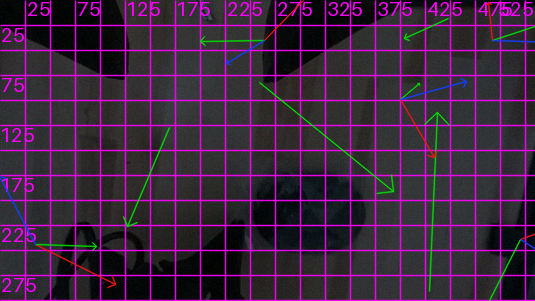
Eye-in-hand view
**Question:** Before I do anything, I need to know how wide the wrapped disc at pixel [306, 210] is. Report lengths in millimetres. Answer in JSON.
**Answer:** {"value_mm": 75}

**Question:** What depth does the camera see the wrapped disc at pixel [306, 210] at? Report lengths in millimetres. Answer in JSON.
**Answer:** {"value_mm": 275}

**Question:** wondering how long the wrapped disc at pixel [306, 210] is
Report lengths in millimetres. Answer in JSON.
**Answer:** {"value_mm": 112}

